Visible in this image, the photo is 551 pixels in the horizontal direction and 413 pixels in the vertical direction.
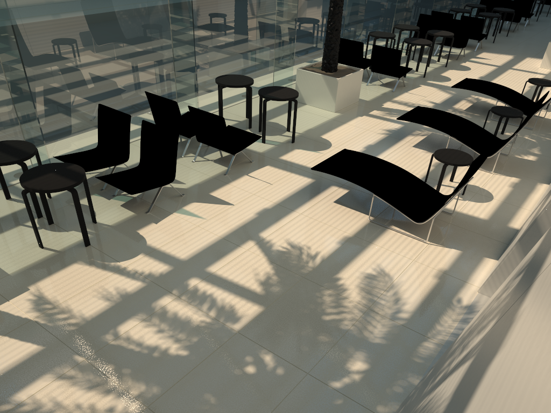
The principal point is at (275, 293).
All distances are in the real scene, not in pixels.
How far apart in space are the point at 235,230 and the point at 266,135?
3.19 m

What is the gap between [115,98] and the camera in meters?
7.30

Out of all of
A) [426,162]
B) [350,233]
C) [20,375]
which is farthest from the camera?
[426,162]

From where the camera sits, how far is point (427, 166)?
769cm

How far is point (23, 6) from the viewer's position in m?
5.75

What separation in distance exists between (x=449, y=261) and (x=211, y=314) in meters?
2.95

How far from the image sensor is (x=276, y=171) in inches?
287

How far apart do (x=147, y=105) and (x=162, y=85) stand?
1.44ft

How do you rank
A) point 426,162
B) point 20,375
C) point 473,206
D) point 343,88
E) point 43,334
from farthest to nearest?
1. point 343,88
2. point 426,162
3. point 473,206
4. point 43,334
5. point 20,375

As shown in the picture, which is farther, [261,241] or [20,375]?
[261,241]

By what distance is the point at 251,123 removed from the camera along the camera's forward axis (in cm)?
858

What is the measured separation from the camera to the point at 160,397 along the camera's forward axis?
3912mm

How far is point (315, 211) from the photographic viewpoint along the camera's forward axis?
6.41 meters

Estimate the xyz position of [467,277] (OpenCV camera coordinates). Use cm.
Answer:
(221, -18, 540)

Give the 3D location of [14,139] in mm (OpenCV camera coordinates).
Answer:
(-3521, -2087, 6322)

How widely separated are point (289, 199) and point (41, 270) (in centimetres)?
332

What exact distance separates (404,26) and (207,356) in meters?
12.3

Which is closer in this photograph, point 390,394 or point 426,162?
point 390,394

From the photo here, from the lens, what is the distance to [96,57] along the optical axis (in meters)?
6.77

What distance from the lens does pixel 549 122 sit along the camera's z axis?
9.62 meters

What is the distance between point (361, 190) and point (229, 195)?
1.96 metres

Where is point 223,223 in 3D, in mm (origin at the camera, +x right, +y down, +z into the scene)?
(-670, -908, 6056)
